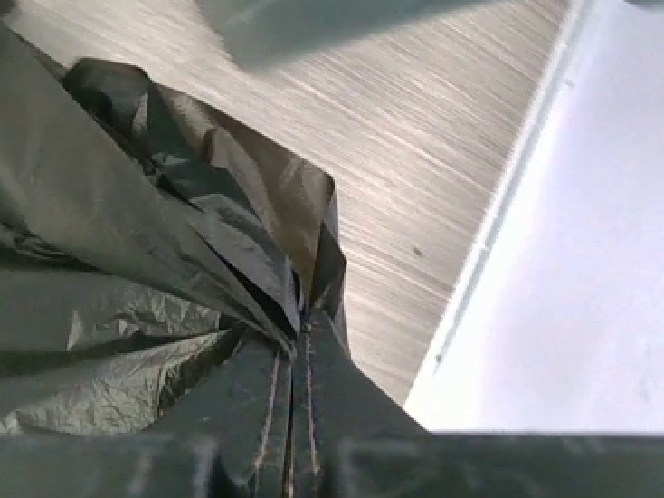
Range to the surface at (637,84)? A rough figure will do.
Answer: Maybe 0.54 m.
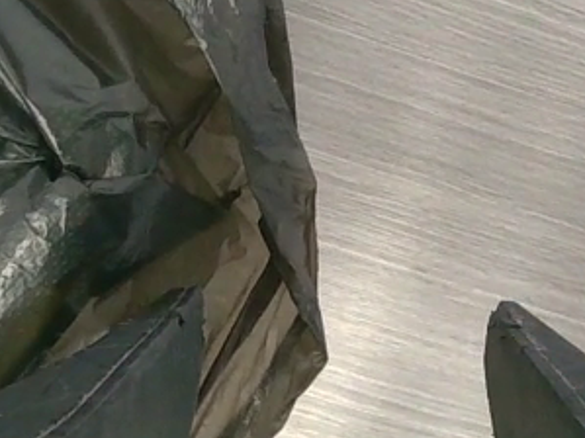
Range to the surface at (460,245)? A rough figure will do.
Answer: Maybe 0.47 m.
